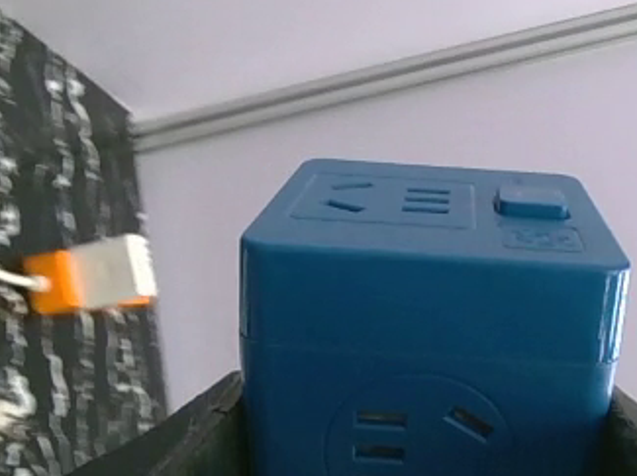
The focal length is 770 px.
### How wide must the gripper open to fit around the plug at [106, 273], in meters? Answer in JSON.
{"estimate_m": 0.057}

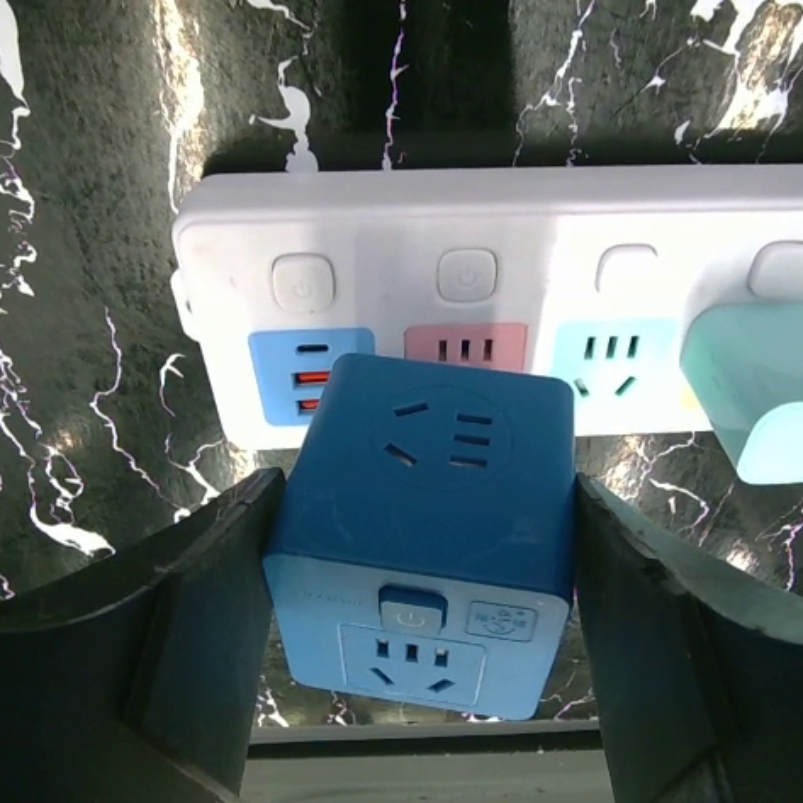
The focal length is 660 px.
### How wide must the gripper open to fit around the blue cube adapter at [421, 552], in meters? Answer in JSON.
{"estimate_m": 0.054}

